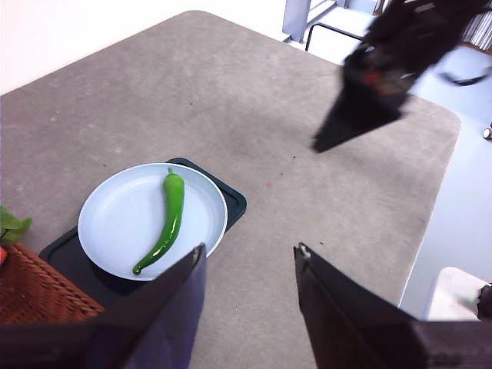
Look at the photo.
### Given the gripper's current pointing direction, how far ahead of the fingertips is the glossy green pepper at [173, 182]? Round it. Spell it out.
thirty-nine centimetres

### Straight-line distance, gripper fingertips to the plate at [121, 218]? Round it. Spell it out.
forty-three centimetres

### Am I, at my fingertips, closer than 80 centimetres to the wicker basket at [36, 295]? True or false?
true

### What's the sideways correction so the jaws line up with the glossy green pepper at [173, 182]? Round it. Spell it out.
left twelve centimetres

